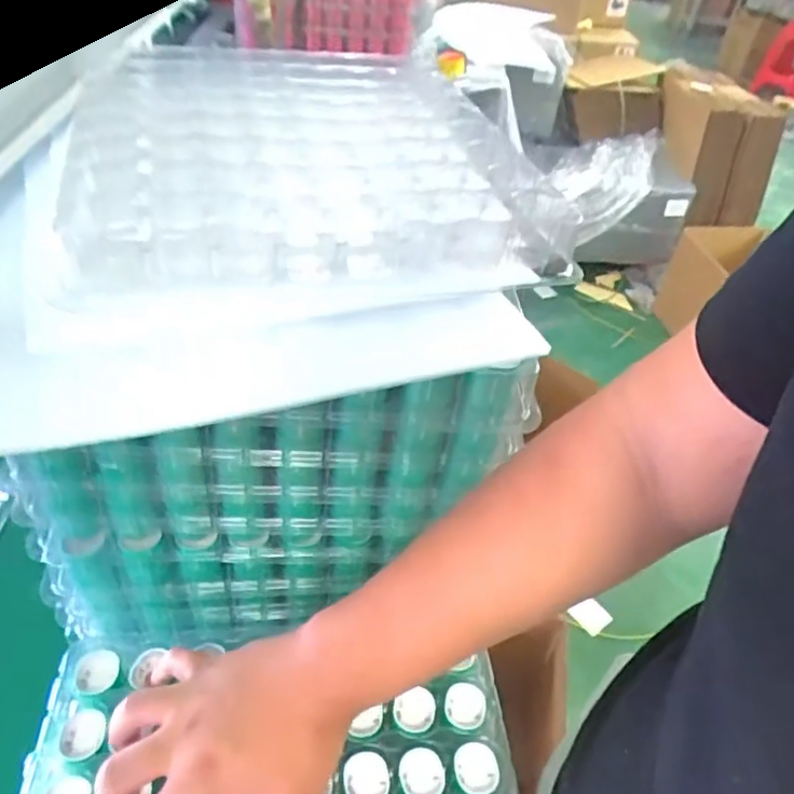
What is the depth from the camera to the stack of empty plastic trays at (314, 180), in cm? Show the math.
Opposite edges: (57, 190), (579, 220)
Actual size across the line of sight ≈ 37.3 cm
Apparent size = √((579 − 57)² + (220 − 190)²) = 523 px
Focal length ≈ 640 px
Distance = focal length × actual size / apparent size = 640 × 37.3 / 523 = 45.6 cm
